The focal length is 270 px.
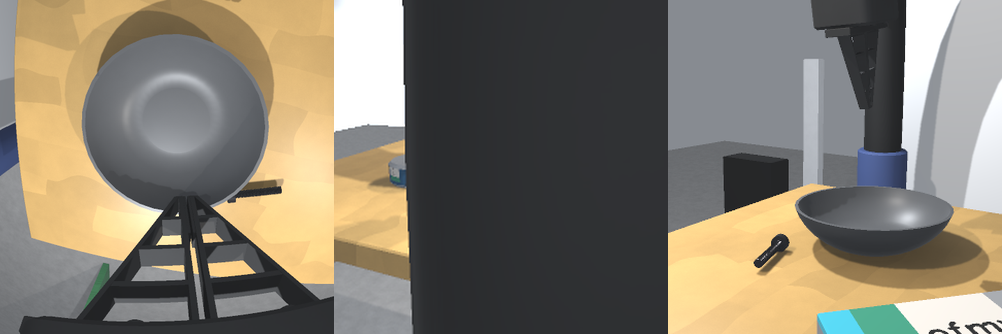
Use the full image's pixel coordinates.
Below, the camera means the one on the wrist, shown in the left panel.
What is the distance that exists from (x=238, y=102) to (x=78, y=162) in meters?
0.167

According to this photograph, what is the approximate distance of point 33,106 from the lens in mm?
247

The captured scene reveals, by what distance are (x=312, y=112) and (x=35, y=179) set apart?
29.8 centimetres

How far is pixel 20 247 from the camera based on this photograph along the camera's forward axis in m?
1.567

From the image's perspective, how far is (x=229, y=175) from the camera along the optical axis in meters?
0.229

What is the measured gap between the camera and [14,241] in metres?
1.552

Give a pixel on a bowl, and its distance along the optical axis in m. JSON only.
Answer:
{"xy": [175, 122], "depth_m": 0.235}

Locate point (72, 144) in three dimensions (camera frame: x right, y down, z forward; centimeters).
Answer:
(-9.6, -2.3, 26.0)

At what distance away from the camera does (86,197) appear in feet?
0.933

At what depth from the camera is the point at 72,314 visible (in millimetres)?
1822

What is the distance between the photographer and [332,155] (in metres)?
0.233

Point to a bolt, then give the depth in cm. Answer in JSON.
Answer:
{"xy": [256, 192], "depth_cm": 24.8}

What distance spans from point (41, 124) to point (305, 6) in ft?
0.903

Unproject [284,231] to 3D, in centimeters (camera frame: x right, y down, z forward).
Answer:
(13.1, 7.2, 27.5)

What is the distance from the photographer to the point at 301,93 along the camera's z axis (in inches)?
8.44

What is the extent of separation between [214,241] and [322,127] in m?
0.166
